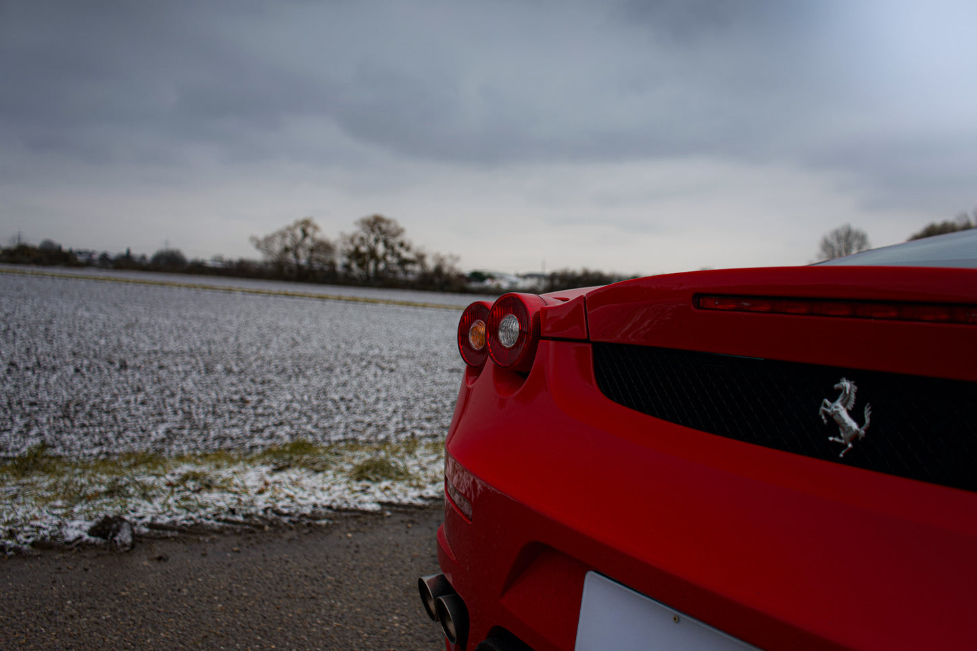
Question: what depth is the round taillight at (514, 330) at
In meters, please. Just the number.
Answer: 1.191

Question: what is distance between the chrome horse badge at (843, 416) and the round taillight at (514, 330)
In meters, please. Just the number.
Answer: 0.590

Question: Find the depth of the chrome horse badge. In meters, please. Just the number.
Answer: 0.766

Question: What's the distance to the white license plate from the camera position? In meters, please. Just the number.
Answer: 0.811

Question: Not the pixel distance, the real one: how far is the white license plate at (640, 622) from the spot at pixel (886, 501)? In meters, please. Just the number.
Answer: 0.339

